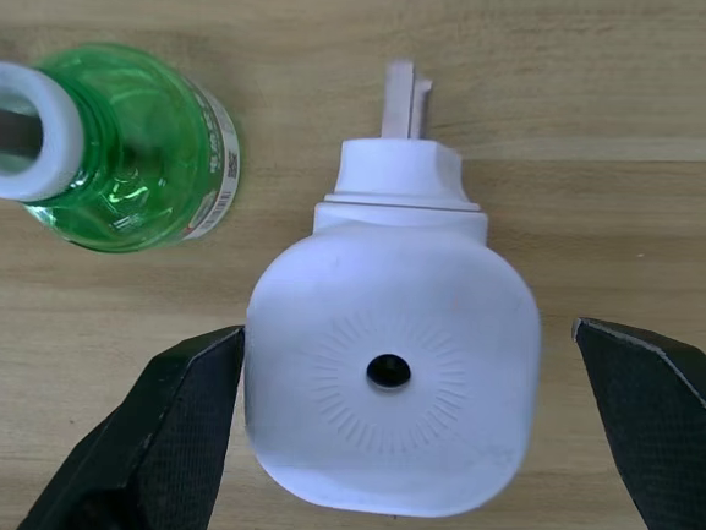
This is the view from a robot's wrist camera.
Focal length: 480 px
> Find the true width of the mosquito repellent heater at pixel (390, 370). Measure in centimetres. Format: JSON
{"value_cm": 5.0}
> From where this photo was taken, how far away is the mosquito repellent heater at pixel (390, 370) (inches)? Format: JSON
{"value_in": 3.5}
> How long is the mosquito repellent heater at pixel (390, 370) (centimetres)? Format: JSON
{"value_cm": 10.0}
